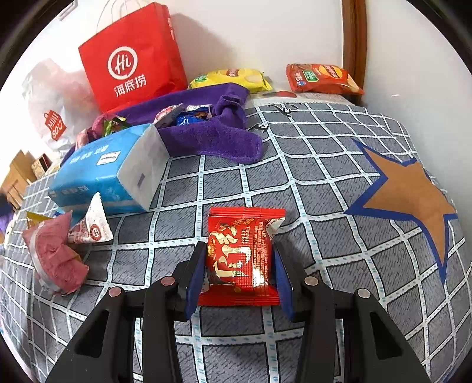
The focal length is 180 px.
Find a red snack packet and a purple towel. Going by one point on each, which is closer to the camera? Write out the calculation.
Red snack packet: at (239, 233), depth ≈ 10.6 cm
Purple towel: at (221, 136), depth ≈ 17.9 cm
Compare the depths: 10.6 < 17.9
Closer: red snack packet
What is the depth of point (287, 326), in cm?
8.1
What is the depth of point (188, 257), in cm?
12.6
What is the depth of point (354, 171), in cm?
15.6
